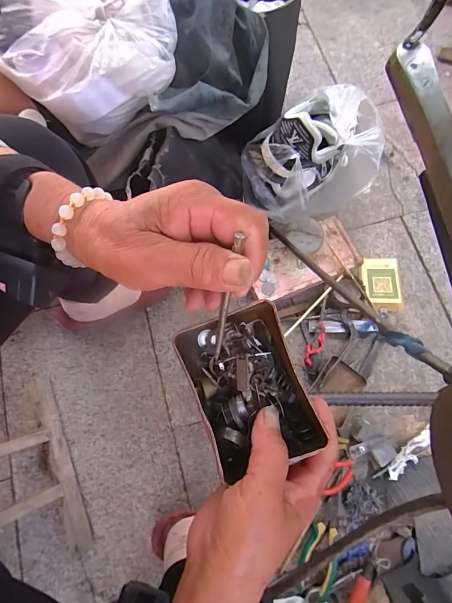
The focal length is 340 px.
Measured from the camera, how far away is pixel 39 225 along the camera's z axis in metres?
0.209

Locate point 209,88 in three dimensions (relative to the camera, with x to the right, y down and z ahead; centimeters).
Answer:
(-2.6, -33.0, 52.4)

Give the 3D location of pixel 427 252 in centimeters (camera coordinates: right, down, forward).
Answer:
(42.3, -10.2, 73.8)

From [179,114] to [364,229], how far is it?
0.457 metres

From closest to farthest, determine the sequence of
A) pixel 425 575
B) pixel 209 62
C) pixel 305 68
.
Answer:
pixel 209 62 < pixel 425 575 < pixel 305 68

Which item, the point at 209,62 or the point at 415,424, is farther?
the point at 415,424

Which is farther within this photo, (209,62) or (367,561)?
(367,561)

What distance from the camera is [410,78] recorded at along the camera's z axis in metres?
0.273

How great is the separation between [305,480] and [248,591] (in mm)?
72

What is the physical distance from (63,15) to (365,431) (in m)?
0.814

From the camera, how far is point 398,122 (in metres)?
0.845

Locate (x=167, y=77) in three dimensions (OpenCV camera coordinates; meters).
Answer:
(-0.089, -0.339, 0.511)

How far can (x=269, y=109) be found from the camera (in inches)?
30.94

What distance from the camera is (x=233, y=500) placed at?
21.0cm

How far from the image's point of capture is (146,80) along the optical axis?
1.621ft

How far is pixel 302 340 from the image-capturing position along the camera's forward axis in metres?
0.691

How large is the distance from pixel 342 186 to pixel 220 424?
2.205 feet

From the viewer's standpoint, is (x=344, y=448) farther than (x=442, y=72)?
No

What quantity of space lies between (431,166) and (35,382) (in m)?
0.688

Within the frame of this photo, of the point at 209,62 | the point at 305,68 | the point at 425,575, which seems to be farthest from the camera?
the point at 305,68

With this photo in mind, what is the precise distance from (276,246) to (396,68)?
424 mm

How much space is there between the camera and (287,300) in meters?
0.712

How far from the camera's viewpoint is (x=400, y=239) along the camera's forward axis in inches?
29.61
